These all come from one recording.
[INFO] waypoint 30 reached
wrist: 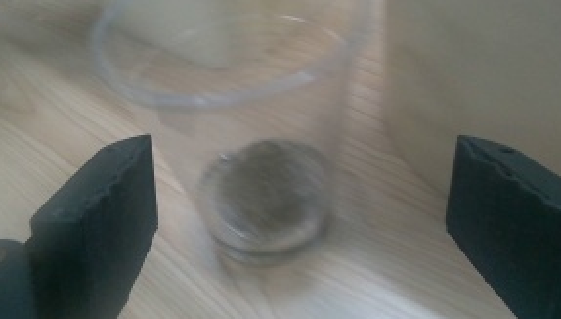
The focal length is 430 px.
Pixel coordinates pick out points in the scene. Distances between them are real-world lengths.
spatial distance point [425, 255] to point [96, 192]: 12.5 centimetres
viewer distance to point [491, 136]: 13.9 centimetres
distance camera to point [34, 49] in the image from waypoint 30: 28.3 centimetres
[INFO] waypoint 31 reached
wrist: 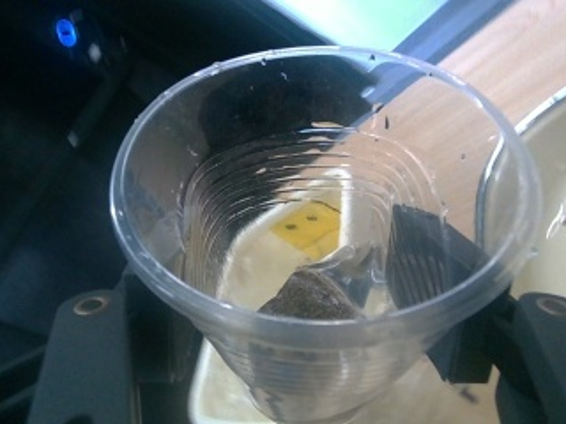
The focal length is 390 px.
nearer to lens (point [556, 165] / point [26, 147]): Point [556, 165]
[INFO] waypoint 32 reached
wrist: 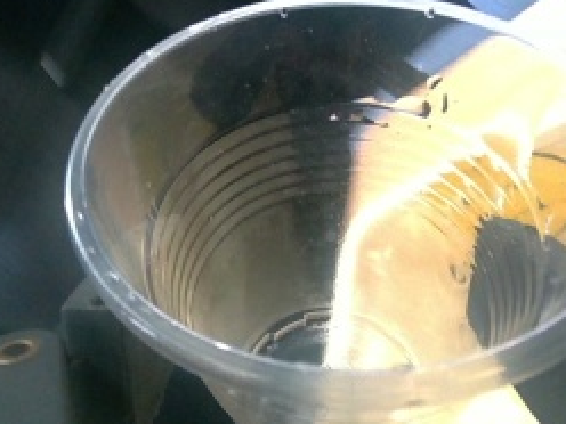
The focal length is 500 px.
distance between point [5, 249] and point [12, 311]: 12.0 centimetres
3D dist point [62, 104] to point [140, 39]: 25.9 centimetres
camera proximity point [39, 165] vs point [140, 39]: Point [39, 165]
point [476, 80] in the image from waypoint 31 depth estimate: 40.0 centimetres
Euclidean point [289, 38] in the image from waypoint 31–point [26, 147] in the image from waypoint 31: 109.3 centimetres
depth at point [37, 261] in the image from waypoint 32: 98.1 centimetres
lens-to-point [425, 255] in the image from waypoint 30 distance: 15.9 centimetres
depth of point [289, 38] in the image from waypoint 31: 161.8 centimetres
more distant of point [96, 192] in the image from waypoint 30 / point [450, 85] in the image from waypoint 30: Point [450, 85] in the image from waypoint 30
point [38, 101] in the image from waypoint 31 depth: 111.6 centimetres
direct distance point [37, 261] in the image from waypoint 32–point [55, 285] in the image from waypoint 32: 6.1 centimetres
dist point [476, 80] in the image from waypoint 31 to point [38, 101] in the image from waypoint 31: 119.6 centimetres
